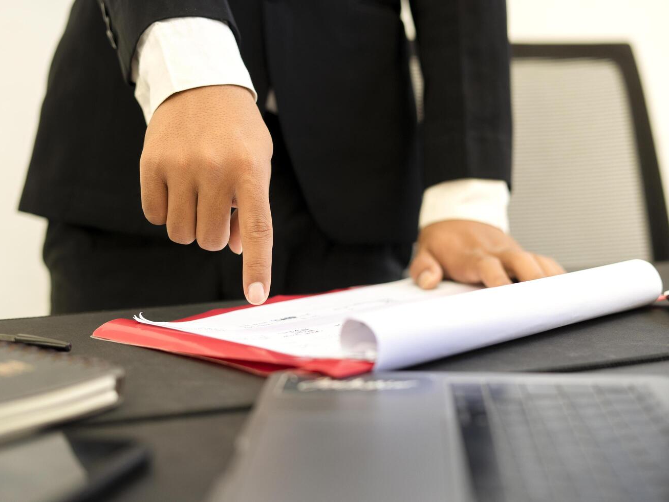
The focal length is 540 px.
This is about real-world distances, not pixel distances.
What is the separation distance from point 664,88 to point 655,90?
0.02 m

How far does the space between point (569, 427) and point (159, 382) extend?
0.24m

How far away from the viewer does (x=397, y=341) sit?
333 mm

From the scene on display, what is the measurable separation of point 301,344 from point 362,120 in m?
0.56

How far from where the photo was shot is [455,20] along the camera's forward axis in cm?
80

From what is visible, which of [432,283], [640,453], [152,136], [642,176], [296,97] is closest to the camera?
[640,453]

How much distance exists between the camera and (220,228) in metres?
0.47

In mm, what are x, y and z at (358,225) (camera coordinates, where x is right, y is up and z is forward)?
(38, 41, 862)

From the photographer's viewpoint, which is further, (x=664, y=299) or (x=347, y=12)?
(x=347, y=12)

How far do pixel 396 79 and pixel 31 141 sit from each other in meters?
1.04

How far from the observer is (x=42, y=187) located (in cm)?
81

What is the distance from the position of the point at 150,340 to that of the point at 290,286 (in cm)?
52

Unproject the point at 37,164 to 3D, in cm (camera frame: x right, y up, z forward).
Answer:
(-45, 13, 83)

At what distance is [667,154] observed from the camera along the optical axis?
181 cm

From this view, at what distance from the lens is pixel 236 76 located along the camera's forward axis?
50 centimetres

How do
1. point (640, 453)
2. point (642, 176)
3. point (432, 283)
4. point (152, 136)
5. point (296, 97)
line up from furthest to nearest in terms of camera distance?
point (642, 176) → point (296, 97) → point (432, 283) → point (152, 136) → point (640, 453)

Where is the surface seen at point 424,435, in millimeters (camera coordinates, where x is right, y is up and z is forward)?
(38, -79, 230)

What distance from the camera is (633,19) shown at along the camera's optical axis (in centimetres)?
175

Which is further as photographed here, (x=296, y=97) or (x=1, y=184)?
(x=1, y=184)

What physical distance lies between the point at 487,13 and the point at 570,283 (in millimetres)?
522

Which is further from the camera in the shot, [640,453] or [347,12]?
[347,12]

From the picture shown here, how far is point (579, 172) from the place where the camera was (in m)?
1.39

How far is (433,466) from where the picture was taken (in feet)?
0.67
